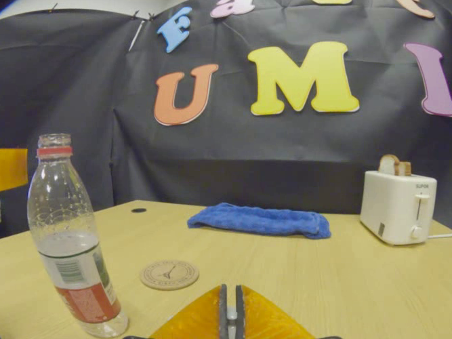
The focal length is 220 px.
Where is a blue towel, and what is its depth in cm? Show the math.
Position in the image: (251, 220)
Endpoints: (196, 214), (329, 226)
Span in the image = sqrt((329 - 196)**2 + (226 - 214)**2) = 134 px
True span ~ 36.0 cm
Depth = focal length * true span / span in the image = 220 * 36.0 / 134 = 59.1 cm
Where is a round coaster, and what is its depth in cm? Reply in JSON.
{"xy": [170, 274], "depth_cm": 30.1}
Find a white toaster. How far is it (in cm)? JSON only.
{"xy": [396, 211], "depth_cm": 35.5}
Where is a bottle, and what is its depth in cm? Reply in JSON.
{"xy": [62, 225], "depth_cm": 12.9}
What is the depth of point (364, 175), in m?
0.563
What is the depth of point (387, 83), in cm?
45.9
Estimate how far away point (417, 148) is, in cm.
46.3
